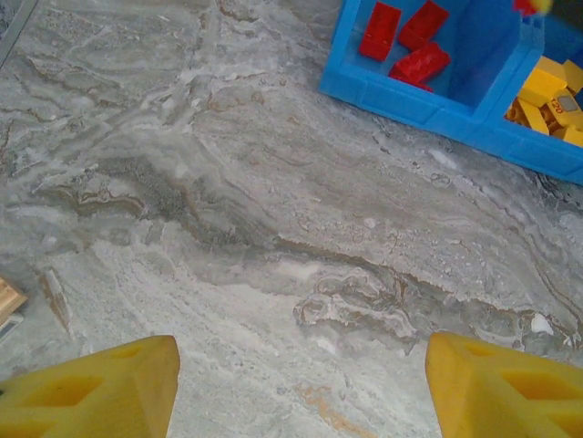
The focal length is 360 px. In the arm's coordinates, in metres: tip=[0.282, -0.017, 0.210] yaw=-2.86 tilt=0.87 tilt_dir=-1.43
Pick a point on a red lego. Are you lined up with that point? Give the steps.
Red lego: pixel (375, 45)
Spot straight below the gripper: (257, 367)
Offset right in the picture ~ 0.110 m
Offset up in the picture ~ 0.319 m
Picture right, in the arm's axes = (cos(yaw), sin(yaw)) = (cos(-2.86), sin(-2.86)) = (-0.961, -0.278)
Picture up, in the arm's axes = (-sin(yaw), cos(yaw)) = (0.278, -0.961)
Move = offset right * picture right + offset up * picture up = 0.110 * (-0.961, -0.278) + 0.319 * (0.278, -0.961) = (-0.017, -0.337) m
Goal = tip + move = (0.282, -0.017) + (-0.017, -0.337) = (0.265, -0.354) m
Length of the move = sqrt((-0.017)**2 + (-0.337)**2) = 0.337 m
Lined up (within 0.02 m)? 0.337 >= 0.02, so no
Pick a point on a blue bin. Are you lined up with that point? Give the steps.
Blue bin: pixel (495, 46)
Spot straight below the gripper: (257, 367)
Offset right in the picture ~ 0.197 m
Offset up in the picture ~ 0.269 m
Picture right, in the arm's axes = (cos(yaw), sin(yaw)) = (cos(-2.86), sin(-2.86)) = (-0.961, -0.278)
Picture up, in the arm's axes = (-sin(yaw), cos(yaw)) = (0.278, -0.961)
Move = offset right * picture right + offset up * picture up = 0.197 * (-0.961, -0.278) + 0.269 * (0.278, -0.961) = (-0.115, -0.313) m
Goal = tip + move = (0.282, -0.017) + (-0.115, -0.313) = (0.167, -0.330) m
Length of the move = sqrt((-0.115)**2 + (-0.313)**2) = 0.333 m
Lined up (within 0.02 m)? 0.333 >= 0.02, so no
